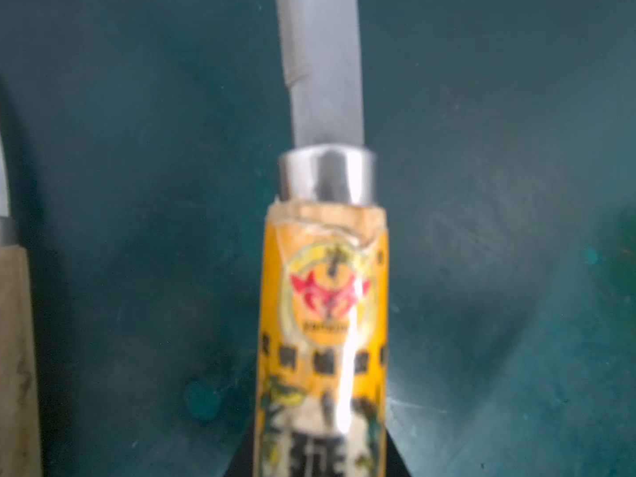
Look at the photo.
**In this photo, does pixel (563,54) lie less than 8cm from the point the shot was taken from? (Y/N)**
N

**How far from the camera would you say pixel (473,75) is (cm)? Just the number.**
15.2

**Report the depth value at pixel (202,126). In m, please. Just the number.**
0.114

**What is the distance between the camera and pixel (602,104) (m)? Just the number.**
0.176

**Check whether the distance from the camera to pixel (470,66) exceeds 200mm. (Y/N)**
N

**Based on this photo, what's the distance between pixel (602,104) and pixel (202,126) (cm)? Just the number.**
22.4

